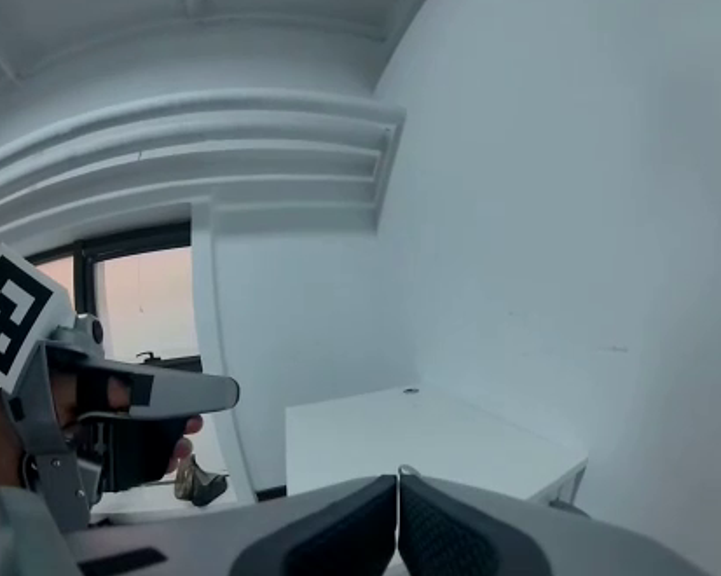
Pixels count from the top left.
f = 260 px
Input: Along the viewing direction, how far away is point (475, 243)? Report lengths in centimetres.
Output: The depth is 76.9 centimetres.
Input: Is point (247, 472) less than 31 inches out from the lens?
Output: no
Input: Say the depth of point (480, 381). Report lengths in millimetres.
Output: I'd say 736 millimetres.
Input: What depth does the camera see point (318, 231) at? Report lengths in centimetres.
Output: 157.5 centimetres.
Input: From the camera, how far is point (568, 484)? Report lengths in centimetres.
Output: Close to 35.1 centimetres.
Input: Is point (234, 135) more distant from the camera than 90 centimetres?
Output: yes
